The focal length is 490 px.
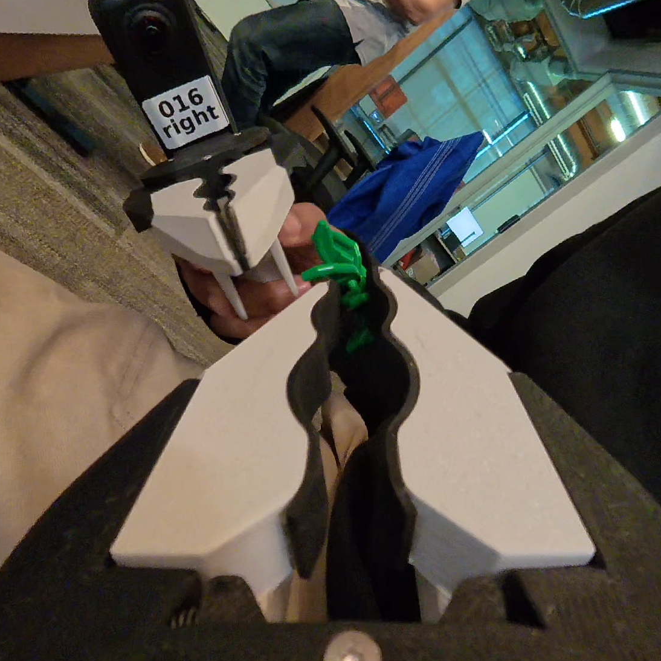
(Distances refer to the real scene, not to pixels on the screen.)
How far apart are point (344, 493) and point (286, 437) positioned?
172 millimetres

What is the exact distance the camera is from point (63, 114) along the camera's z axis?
1.686 metres

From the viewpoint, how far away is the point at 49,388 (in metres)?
0.189

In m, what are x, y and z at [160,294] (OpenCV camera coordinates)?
(-0.505, -0.110, 1.502)

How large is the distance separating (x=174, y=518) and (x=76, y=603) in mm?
14

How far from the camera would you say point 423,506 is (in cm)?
7.0

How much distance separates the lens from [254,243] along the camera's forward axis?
6.56 inches

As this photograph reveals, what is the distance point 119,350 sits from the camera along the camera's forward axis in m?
0.224

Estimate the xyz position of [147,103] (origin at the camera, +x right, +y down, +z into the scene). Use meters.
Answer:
(-0.096, -0.122, 0.266)

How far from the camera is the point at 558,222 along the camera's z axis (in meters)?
2.804

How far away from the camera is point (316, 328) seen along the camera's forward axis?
111mm

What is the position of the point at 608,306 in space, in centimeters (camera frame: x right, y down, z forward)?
(15.5, -1.4, 26.1)

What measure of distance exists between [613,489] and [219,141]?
268mm

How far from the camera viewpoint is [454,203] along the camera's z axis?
3765 mm

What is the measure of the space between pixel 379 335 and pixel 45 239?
4.350 ft

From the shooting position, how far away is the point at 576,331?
0.262 metres
